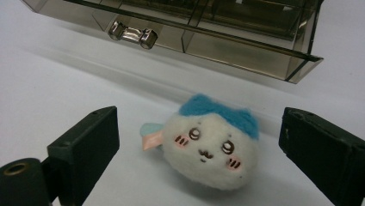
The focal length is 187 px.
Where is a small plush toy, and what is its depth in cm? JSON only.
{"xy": [213, 148], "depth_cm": 10.7}
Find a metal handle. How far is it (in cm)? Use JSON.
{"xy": [129, 33], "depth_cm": 12.7}
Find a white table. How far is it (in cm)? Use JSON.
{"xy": [55, 86], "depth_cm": 17.6}
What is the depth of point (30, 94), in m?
0.175
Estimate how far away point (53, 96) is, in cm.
17.2
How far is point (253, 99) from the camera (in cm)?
15.5
